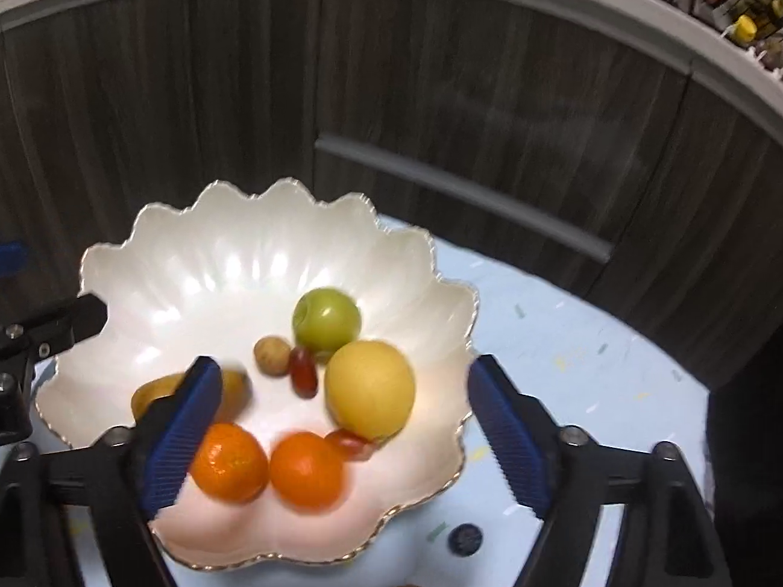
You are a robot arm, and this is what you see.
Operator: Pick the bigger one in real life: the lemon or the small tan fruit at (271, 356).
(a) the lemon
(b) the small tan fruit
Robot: a
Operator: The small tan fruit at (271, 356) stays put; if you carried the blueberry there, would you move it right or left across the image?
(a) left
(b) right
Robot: a
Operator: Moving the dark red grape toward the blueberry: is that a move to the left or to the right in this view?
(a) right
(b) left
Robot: a
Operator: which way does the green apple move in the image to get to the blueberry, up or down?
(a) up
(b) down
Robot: b
